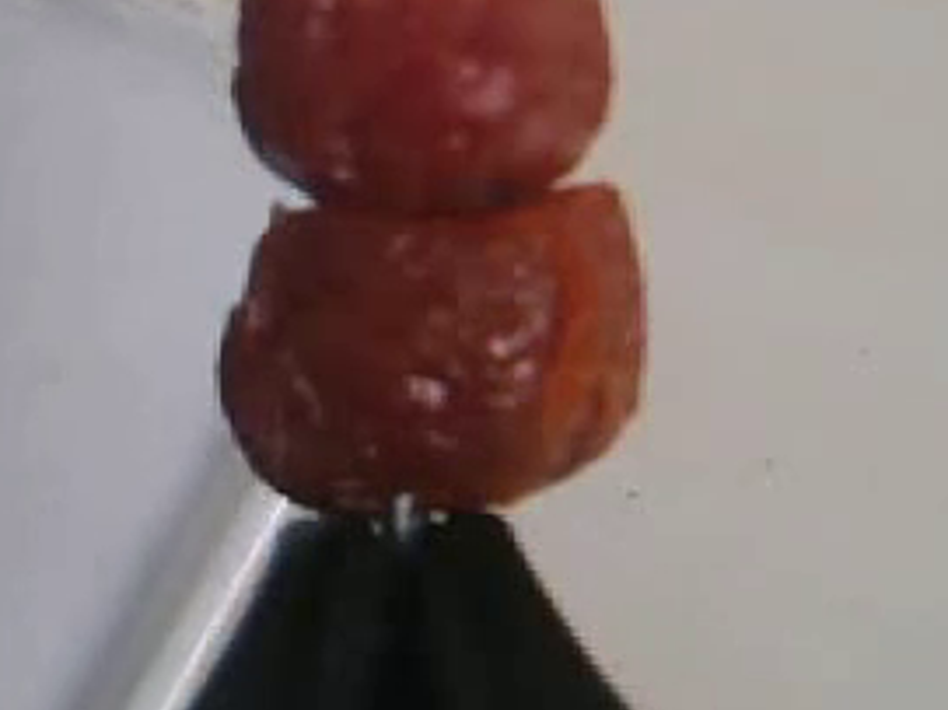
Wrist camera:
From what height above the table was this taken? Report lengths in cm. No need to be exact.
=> approximately 26 centimetres
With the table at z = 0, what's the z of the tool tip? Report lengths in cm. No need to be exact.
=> approximately 14 centimetres
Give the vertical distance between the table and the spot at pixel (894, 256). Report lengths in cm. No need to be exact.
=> approximately 0 centimetres
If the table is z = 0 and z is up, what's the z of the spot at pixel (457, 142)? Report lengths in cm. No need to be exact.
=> approximately 17 centimetres
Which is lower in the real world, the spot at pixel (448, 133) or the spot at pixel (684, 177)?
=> the spot at pixel (684, 177)
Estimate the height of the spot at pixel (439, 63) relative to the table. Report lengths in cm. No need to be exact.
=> approximately 17 centimetres
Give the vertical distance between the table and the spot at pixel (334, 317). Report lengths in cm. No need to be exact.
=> approximately 16 centimetres
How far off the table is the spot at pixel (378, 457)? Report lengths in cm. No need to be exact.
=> approximately 16 centimetres
